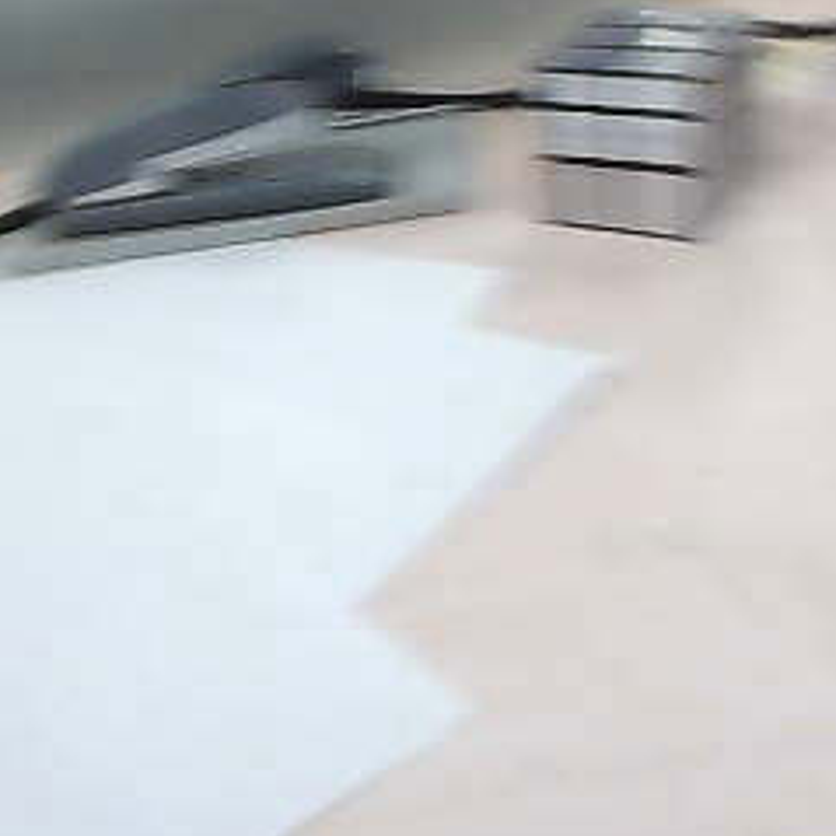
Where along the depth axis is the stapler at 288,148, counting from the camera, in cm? 58.5 cm.
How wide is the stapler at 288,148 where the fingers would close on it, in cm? 5.7 cm.
